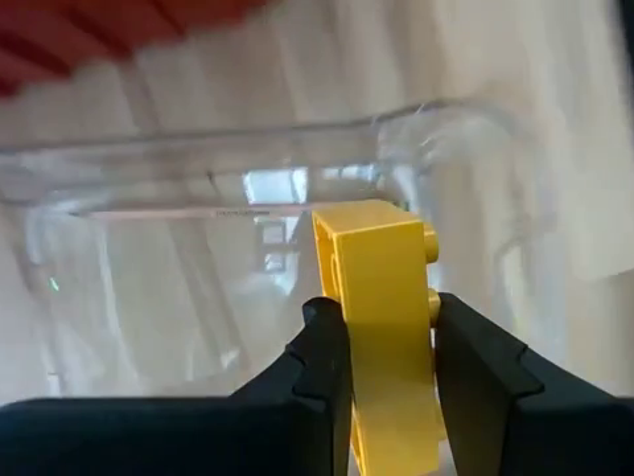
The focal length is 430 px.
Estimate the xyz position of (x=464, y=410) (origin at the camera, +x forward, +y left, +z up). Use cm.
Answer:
(7.0, -2.5, -2.9)

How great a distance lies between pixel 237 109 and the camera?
238 mm

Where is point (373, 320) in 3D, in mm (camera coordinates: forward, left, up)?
(86, -12, -17)

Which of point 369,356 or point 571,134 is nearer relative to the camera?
point 369,356

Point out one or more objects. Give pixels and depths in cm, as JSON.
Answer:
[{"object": "yellow block", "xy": [374, 265], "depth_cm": 8.4}]

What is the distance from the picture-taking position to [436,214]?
0.240 meters

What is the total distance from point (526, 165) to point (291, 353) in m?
0.213

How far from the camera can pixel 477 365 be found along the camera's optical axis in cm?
6.8

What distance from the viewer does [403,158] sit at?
237 millimetres

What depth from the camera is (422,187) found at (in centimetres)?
23.8

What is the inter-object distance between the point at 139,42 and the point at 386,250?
21.3 cm

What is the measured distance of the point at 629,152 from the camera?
0.233 m

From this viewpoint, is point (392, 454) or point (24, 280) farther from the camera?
point (24, 280)

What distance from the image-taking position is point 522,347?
0.071 m

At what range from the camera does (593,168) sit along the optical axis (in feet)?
0.770

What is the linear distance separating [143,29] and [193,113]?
47mm

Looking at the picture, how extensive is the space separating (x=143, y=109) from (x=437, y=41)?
0.540ft

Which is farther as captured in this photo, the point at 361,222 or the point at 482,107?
the point at 482,107
